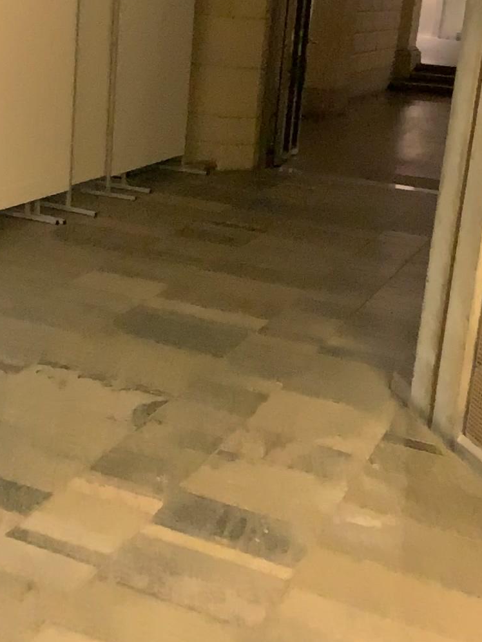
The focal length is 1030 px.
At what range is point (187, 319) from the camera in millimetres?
4628

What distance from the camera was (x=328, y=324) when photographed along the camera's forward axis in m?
4.75

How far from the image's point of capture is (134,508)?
302 cm

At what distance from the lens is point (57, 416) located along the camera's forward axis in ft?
11.6

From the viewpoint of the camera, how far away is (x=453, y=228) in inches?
142

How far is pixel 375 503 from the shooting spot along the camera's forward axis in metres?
3.21

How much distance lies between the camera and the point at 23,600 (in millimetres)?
2553

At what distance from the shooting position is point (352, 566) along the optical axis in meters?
2.87

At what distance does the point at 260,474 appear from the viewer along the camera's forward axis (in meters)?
3.30
